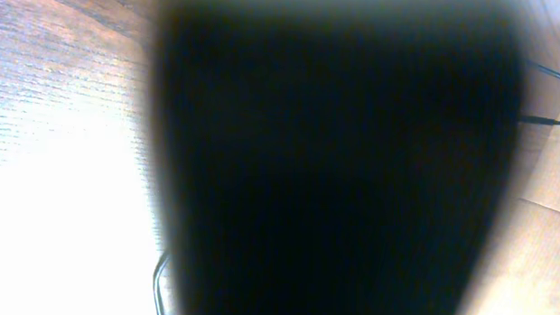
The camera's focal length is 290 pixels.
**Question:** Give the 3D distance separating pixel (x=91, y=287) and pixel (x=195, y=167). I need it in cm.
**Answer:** About 11 centimetres apart.

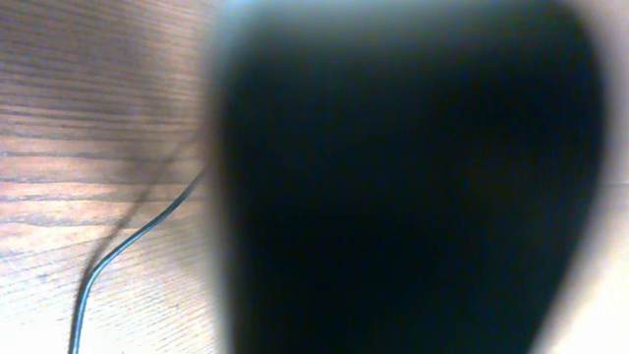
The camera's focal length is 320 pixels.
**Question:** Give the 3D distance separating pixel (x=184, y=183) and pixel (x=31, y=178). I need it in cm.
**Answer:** About 10 centimetres apart.

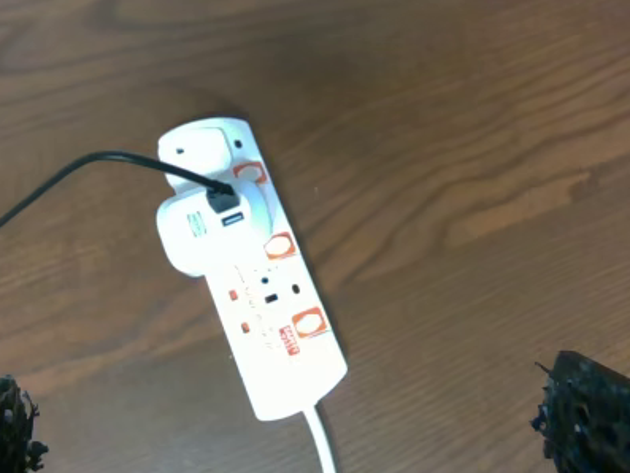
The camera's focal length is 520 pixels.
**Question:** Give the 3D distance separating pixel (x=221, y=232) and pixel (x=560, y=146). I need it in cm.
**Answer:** About 27 centimetres apart.

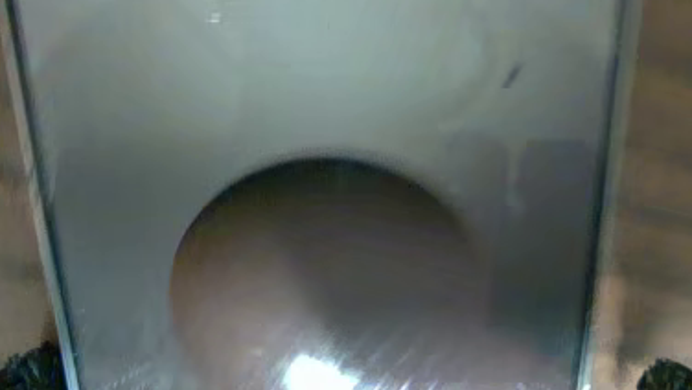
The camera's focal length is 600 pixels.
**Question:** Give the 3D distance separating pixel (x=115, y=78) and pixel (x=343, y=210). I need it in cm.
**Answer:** About 3 centimetres apart.

